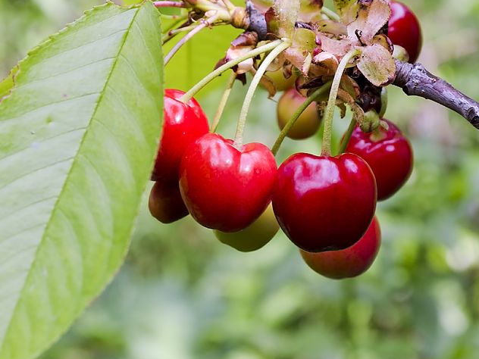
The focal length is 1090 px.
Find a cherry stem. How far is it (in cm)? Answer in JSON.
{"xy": [333, 101], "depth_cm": 21.7}
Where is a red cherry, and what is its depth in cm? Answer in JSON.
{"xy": [324, 200], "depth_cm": 21.5}
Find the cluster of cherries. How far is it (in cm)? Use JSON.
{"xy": [298, 182], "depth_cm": 21.6}
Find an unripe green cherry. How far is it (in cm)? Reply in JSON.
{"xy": [252, 233], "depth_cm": 24.0}
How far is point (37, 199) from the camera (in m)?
0.197
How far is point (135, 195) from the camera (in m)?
0.194
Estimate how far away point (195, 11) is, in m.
0.242
